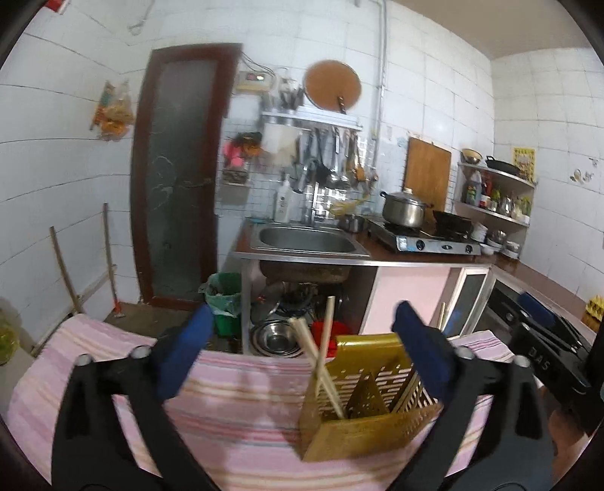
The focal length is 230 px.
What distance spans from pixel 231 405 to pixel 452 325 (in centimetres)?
150.3

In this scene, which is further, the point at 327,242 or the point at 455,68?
the point at 455,68

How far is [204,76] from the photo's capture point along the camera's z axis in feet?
3.595

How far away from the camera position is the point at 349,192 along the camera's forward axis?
1416 mm

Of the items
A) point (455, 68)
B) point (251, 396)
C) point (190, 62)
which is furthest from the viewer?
point (455, 68)

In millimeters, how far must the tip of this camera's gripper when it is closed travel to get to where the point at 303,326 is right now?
90

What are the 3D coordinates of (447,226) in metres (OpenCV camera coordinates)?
(0.906, -0.088, 1.245)

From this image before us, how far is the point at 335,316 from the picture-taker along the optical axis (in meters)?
1.362

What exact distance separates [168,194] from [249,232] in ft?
2.239

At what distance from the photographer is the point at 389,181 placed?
1452mm

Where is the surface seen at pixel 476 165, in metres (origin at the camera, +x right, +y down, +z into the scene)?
(1.362, -0.581, 1.370)

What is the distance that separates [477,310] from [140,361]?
1.754m

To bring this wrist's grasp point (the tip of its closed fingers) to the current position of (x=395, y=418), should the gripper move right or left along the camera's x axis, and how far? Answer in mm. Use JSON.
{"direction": "right", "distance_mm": 90}

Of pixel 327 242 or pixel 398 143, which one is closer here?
pixel 327 242

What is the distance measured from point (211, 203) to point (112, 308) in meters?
1.164

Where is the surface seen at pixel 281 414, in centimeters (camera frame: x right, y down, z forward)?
(-3.0, 25.0, 26.7)

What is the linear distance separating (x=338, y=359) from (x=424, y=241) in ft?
3.388

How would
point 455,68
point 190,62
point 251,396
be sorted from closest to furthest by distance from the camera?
point 251,396, point 190,62, point 455,68

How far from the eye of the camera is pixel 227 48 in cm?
104.2

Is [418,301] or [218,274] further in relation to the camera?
[218,274]

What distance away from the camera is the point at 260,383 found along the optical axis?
1.043ft

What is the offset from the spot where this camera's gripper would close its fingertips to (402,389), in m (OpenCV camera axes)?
(0.135, 0.166, 0.115)

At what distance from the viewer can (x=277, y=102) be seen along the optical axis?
1182mm

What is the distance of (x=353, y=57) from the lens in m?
1.171

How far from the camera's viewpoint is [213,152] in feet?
4.140

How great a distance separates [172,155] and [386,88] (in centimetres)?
147.6

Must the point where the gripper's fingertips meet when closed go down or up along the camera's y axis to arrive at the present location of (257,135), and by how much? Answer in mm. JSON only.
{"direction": "up", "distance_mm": 605}
